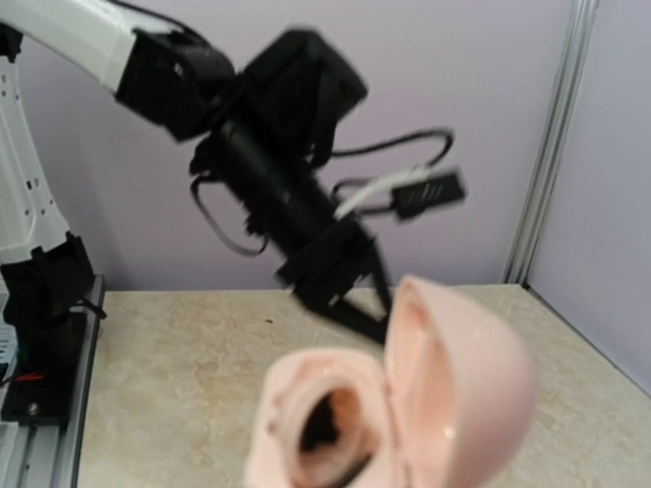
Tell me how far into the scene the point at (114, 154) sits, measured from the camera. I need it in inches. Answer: Somewhere near 27.2 inches.
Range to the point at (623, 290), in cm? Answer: The depth is 72.9 centimetres.
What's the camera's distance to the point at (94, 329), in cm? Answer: Estimated at 61.6 centimetres.
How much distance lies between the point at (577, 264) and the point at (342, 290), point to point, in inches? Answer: It's about 24.9 inches.
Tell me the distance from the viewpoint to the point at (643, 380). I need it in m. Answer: Around 0.677 metres.
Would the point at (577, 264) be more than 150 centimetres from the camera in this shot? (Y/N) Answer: N
